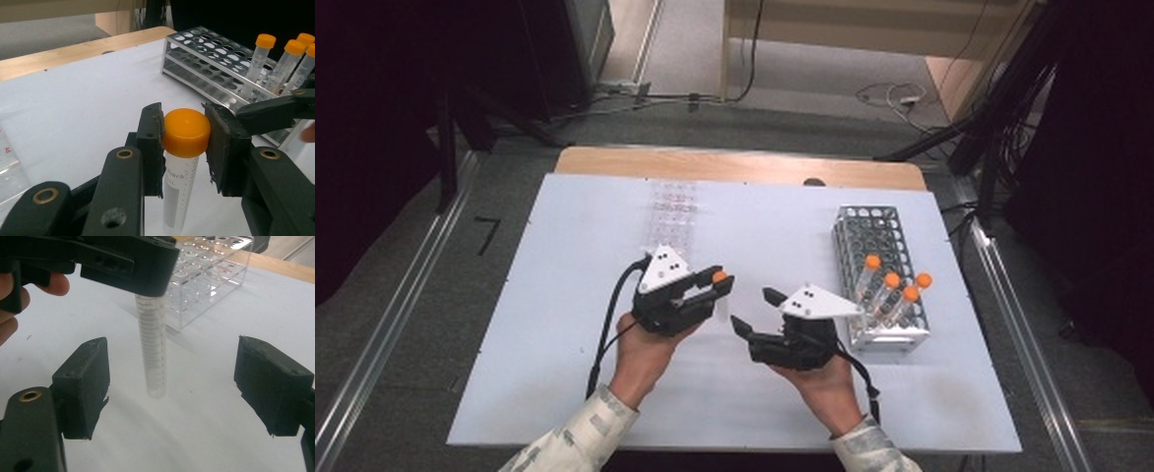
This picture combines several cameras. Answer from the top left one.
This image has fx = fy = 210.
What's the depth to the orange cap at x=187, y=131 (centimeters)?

8.7 centimeters

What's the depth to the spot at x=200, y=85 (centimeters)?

35.7 centimeters

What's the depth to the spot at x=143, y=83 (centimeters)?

37.4 centimeters

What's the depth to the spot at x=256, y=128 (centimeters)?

14.9 centimeters

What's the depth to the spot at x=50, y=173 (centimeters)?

22.7 centimeters

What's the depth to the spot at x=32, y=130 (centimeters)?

26.5 centimeters

